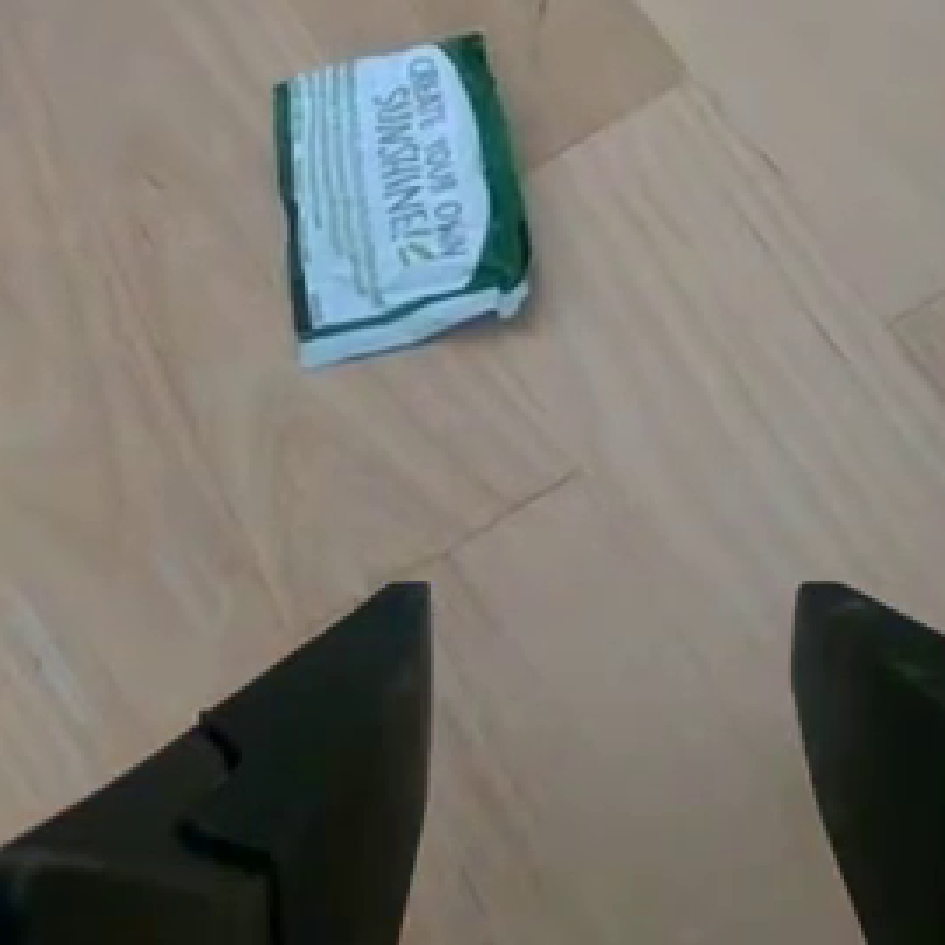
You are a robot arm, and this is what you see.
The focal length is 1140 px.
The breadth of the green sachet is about 0.037 m.
